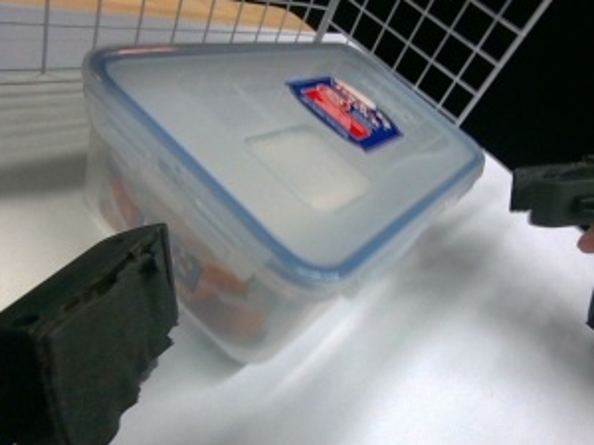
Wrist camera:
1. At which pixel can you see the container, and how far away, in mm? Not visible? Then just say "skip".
(290, 159), 171 mm
